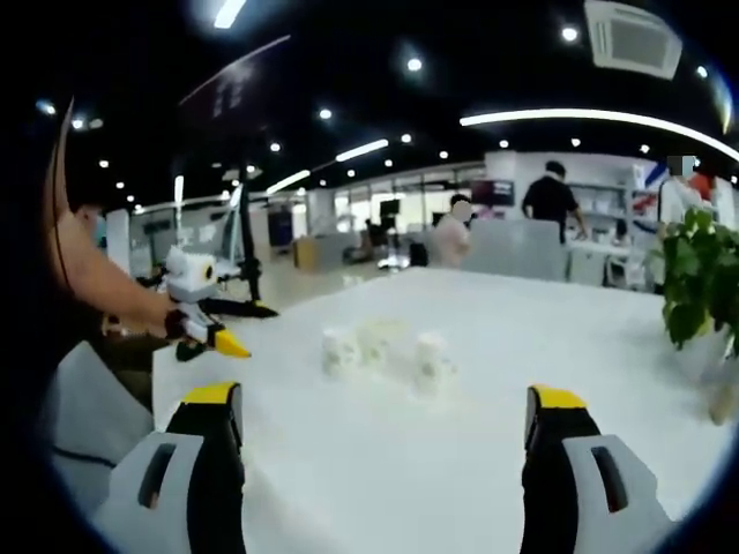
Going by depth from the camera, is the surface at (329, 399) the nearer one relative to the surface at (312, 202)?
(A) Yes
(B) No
(A) Yes
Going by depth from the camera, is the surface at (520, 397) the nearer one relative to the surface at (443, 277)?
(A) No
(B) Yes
(B) Yes
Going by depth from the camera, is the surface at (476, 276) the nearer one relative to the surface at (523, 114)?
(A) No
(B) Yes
(B) Yes
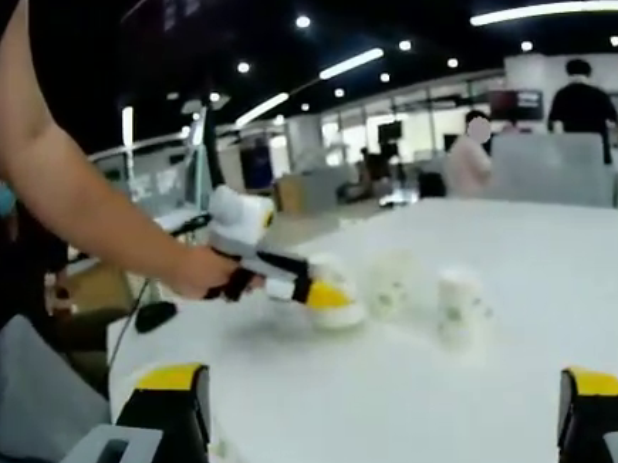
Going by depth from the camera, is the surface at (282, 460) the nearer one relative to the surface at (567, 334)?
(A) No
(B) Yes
(B) Yes
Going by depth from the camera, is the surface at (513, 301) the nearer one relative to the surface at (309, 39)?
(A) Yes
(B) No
(A) Yes
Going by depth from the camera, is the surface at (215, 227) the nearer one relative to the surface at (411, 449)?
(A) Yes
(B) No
(B) No
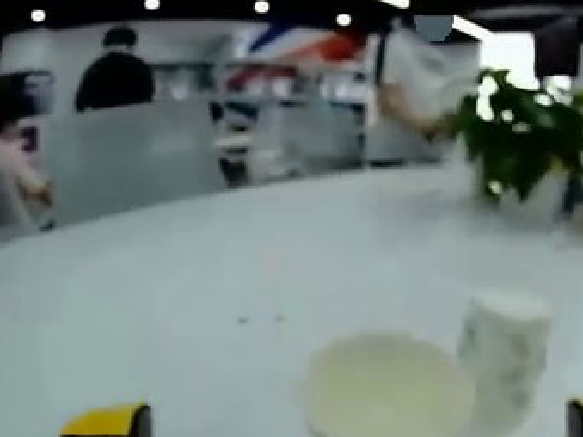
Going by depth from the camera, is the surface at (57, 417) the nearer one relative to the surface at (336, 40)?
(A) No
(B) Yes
(B) Yes
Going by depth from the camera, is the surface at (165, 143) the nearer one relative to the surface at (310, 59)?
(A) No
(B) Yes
(B) Yes
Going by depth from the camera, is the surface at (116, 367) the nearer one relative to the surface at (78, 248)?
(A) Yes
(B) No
(A) Yes
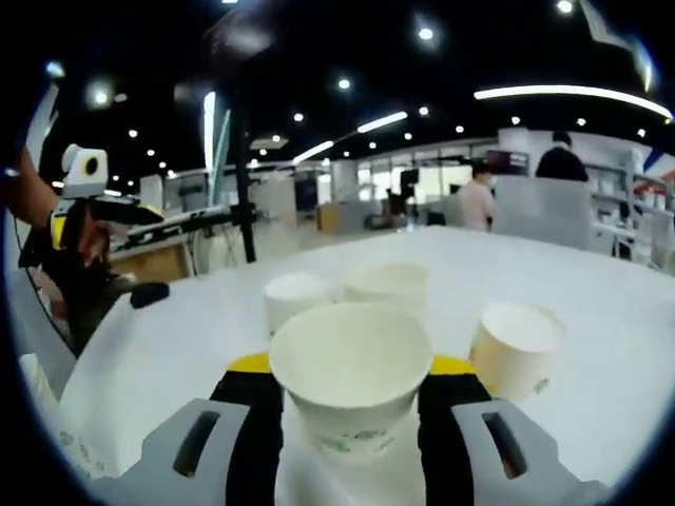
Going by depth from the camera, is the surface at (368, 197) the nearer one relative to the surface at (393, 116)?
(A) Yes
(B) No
(B) No
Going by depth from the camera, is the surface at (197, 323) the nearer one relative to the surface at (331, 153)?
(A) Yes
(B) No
(A) Yes
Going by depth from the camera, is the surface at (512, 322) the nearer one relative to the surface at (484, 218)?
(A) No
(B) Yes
(B) Yes
